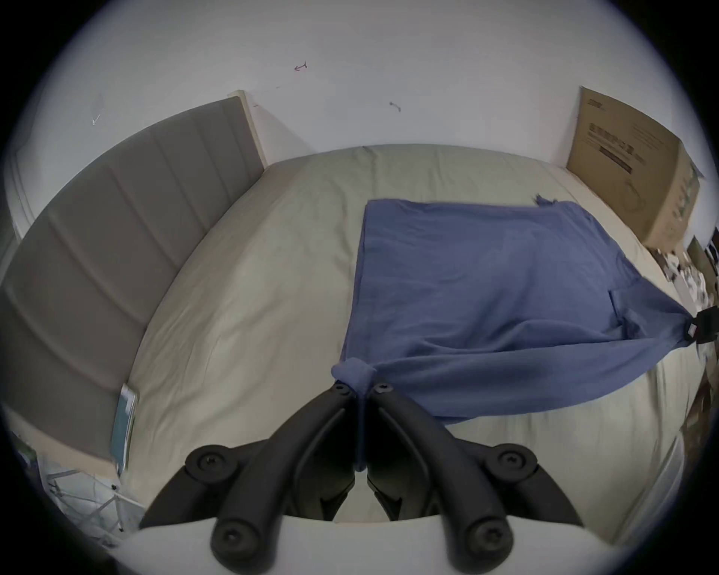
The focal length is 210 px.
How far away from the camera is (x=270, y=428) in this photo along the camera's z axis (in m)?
0.186

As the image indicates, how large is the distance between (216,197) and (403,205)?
1.774 ft

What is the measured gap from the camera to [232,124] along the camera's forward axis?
1.685 ft

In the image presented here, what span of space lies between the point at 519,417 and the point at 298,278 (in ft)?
1.119

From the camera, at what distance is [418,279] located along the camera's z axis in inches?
10.55

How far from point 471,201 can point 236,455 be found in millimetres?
507

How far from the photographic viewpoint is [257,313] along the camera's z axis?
28.3 centimetres

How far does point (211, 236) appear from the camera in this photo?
0.462 meters

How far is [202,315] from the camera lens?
0.295 meters

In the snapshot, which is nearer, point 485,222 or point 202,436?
point 202,436

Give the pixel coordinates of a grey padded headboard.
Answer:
[115,240]

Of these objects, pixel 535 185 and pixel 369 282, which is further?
pixel 535 185

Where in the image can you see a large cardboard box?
(631, 163)

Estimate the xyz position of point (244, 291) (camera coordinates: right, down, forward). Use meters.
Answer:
(-0.187, 0.005, 0.314)

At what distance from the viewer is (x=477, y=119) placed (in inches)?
23.51

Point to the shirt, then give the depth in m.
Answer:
[485, 264], 0.257 m

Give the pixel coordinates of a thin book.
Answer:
[125,423]

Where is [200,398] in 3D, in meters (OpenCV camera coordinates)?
(-0.213, 0.147, 0.208)

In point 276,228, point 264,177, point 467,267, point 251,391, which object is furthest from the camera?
point 264,177

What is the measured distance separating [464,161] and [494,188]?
0.206 m

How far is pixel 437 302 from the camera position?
0.233 m
